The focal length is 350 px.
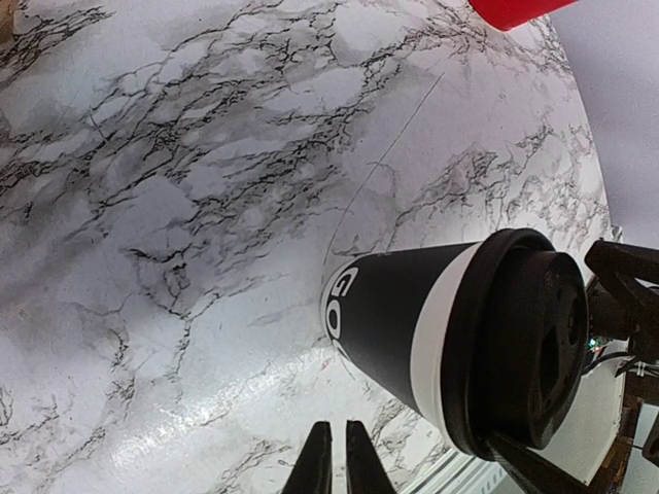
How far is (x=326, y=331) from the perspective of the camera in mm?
196

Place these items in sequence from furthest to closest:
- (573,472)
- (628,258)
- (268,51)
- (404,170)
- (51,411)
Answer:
(573,472) > (404,170) > (268,51) > (51,411) > (628,258)

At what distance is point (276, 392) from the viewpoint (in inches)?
7.29

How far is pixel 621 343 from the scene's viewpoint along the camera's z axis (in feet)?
1.568

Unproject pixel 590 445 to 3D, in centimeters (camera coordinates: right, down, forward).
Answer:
(49.1, 36.9, 47.7)

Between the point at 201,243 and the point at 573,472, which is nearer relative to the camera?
the point at 201,243

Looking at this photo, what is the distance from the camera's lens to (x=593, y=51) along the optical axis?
0.381 m

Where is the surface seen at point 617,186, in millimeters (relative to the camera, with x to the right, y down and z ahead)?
(488, -116, 460)

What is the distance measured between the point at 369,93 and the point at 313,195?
3.26 inches

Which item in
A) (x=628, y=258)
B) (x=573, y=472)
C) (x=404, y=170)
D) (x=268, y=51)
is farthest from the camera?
(x=573, y=472)

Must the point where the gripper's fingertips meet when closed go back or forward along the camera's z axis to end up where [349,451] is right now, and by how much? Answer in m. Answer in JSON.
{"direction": "back", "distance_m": 0.018}

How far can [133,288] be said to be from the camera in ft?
0.489

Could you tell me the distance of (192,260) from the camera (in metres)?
0.163

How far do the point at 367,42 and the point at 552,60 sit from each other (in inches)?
12.91

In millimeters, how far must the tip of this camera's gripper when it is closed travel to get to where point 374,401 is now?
135

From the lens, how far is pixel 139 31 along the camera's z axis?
0.142 meters

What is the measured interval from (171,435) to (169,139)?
156 millimetres

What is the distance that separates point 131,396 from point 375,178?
190mm

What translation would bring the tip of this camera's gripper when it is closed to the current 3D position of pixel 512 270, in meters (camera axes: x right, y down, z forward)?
(0.052, -0.048, 0.003)

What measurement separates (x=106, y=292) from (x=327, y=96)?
166mm

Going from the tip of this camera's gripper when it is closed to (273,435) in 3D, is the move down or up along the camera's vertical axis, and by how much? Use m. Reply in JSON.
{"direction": "down", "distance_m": 0.054}

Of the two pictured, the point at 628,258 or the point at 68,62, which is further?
the point at 68,62

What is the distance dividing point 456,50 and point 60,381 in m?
0.366

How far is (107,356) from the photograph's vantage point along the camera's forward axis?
0.142m

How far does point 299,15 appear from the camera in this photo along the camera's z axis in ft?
0.615

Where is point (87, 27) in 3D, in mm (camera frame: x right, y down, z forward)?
(-135, -123, 127)

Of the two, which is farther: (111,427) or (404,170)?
(404,170)
